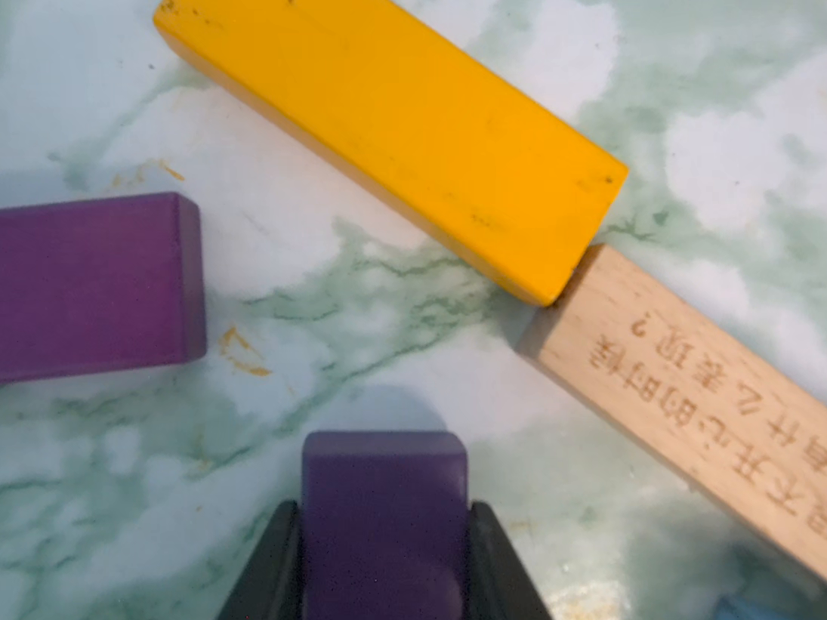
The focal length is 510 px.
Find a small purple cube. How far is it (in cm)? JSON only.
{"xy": [50, 291], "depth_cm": 8.9}
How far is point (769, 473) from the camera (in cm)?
9.2
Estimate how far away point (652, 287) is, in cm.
9.5
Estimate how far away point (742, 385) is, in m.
0.094
